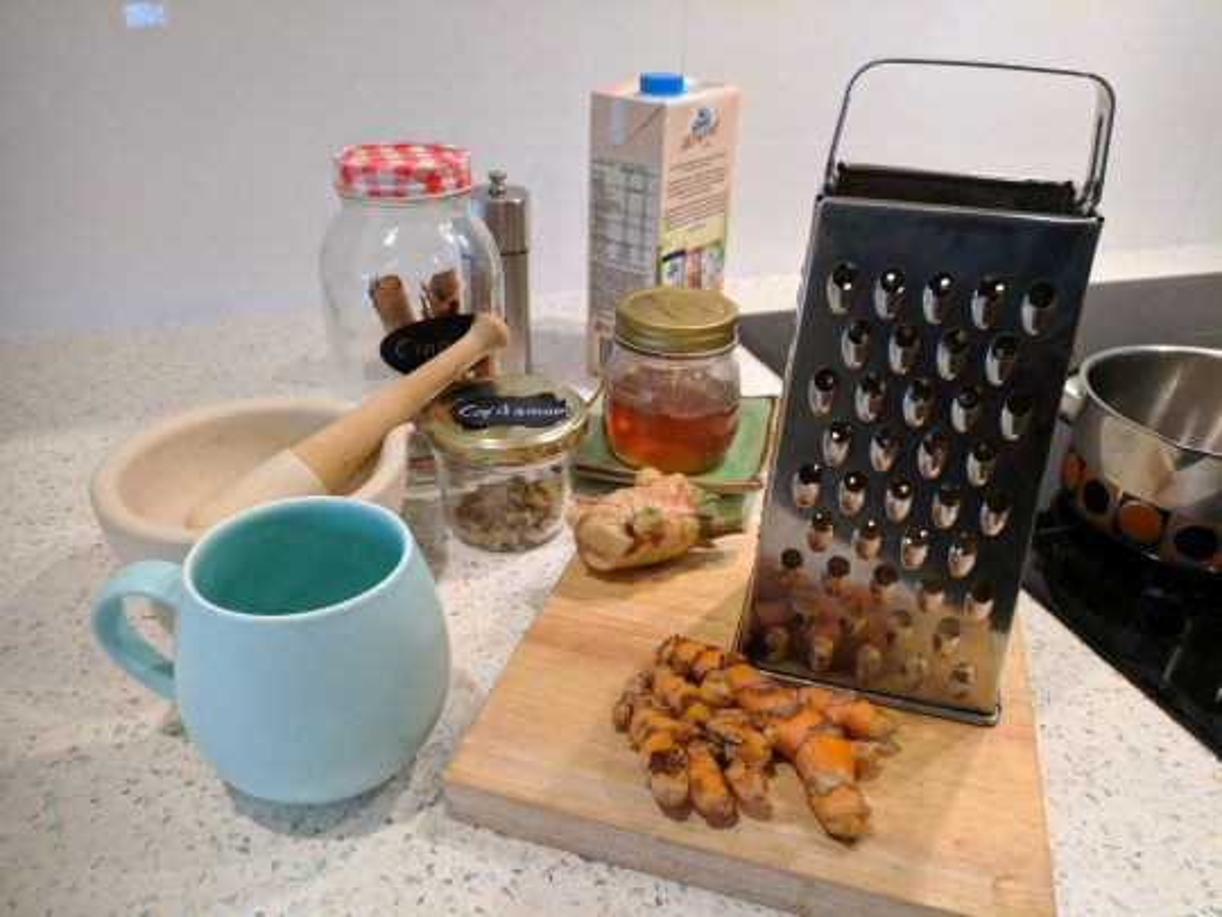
Operator: Before I do anything, I need to know how wide the glass jar with cinnamon sticks located at (403, 266) is.
Robot: 9.8 centimeters
Operator: Do you know how wide the metal box grater located at (917, 422) is?
Robot: 9.8 centimeters
Operator: Whats the length of the metal box grater located at (917, 422)
Robot: 23.6 centimeters
Operator: How long is the milk carton located at (657, 191)?
Robot: 16.7 centimeters
Operator: From the image, estimate how long the glass jar with cinnamon sticks located at (403, 266) really is.
Robot: 17.7 centimeters
Operator: how wide is the blue ceramic mug located at (295, 646), more than 9 centimeters? Yes or no?
Robot: yes
